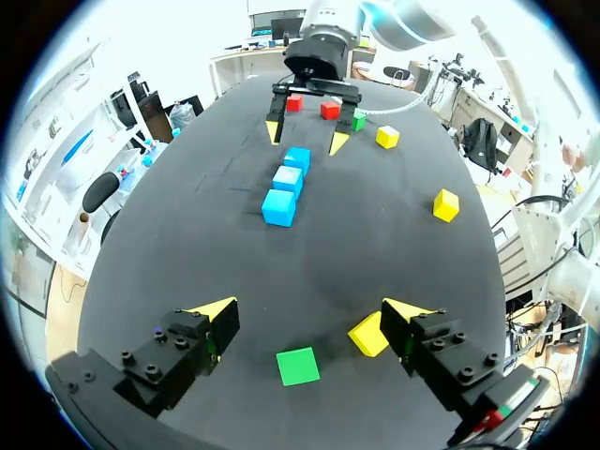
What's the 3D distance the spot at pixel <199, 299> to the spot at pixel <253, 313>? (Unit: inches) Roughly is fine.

Straight line: 3 in.

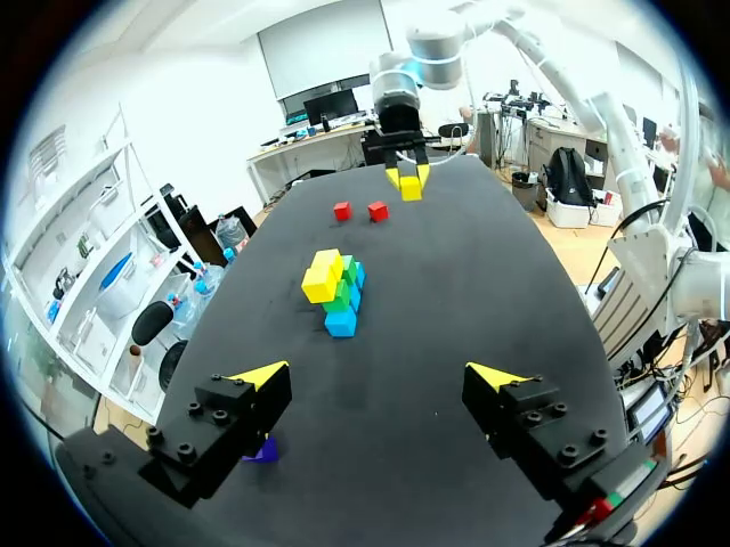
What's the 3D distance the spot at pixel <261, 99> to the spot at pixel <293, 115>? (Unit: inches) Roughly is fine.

Straight line: 23 in.

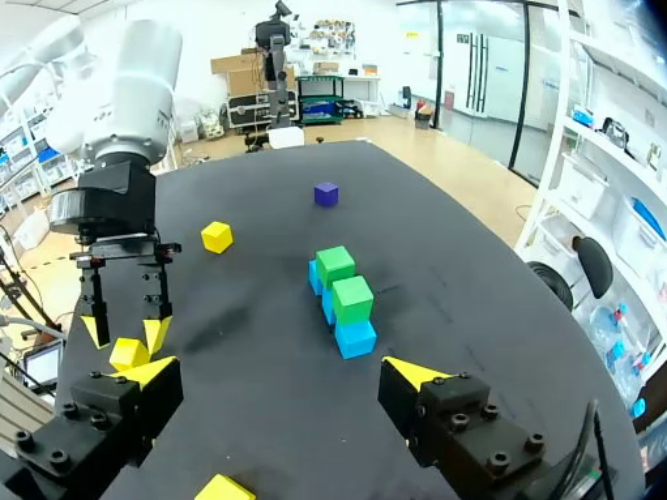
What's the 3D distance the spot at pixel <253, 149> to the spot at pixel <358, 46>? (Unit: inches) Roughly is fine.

Straight line: 112 in.

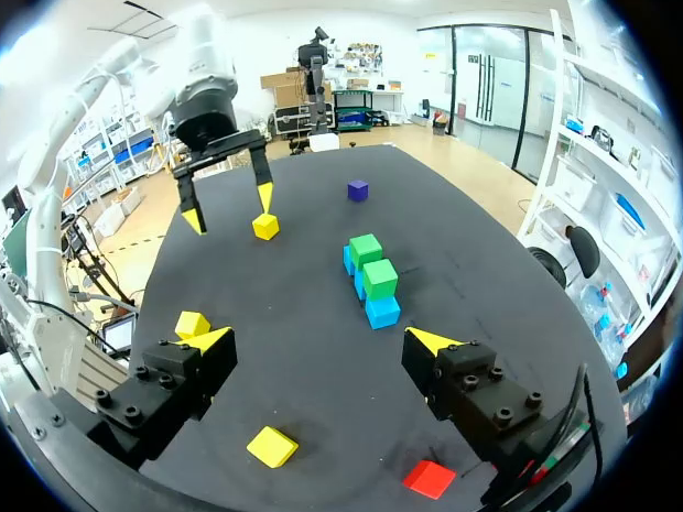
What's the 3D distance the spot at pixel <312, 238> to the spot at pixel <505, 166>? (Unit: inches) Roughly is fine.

Straight line: 142 in.

